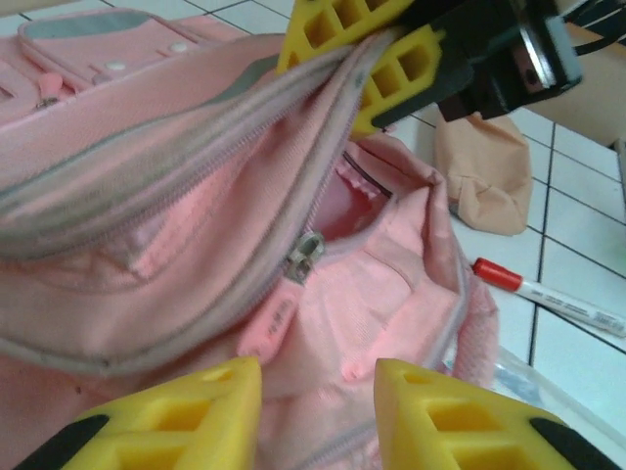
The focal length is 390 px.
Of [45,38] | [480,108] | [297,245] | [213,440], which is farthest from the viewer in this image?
[45,38]

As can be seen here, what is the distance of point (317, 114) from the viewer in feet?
0.412

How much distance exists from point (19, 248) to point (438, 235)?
7.66 inches

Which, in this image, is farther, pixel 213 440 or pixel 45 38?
pixel 45 38

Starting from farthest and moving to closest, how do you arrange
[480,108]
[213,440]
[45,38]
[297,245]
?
[45,38] → [480,108] → [297,245] → [213,440]

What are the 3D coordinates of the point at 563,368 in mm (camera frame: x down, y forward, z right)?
(100, 291, 192)

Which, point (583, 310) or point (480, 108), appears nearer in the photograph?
point (480, 108)

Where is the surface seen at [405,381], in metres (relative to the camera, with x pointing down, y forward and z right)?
(0.029, 0.078, 0.019)

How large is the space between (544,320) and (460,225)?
10.8 cm

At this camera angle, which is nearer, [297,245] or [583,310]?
[297,245]

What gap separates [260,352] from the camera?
124 mm

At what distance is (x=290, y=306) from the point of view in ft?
0.407

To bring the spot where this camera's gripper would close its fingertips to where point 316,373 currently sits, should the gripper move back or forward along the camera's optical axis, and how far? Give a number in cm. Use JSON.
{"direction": "forward", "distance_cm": 3.4}

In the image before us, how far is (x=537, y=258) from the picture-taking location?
36.8 cm

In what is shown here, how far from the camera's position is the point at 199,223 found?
0.422ft

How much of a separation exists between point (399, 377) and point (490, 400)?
0.017 meters

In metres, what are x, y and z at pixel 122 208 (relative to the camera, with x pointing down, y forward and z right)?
(-0.008, 0.112, -0.055)

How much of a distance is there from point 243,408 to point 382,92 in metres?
0.124

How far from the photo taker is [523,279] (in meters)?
0.324

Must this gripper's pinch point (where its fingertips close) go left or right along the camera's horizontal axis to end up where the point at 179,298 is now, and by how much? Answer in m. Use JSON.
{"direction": "left", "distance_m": 0.043}

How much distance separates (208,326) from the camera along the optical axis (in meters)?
0.117

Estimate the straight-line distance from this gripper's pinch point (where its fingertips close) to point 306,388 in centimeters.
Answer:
3.9

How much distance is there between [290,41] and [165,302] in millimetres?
104

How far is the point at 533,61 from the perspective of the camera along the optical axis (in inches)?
5.71

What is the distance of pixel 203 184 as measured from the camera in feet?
0.414

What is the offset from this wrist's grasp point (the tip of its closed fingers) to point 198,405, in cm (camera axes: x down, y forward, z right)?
(-0.3, -2.2, -2.2)

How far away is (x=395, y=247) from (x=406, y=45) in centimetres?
9.5
